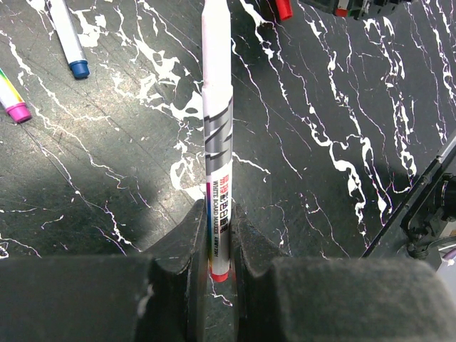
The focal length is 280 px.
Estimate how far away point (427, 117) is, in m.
0.376
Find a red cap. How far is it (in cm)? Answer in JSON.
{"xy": [283, 13], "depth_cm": 24.1}
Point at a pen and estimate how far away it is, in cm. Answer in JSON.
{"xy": [68, 38], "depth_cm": 16.3}
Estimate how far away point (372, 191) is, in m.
0.321
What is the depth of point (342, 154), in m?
0.293
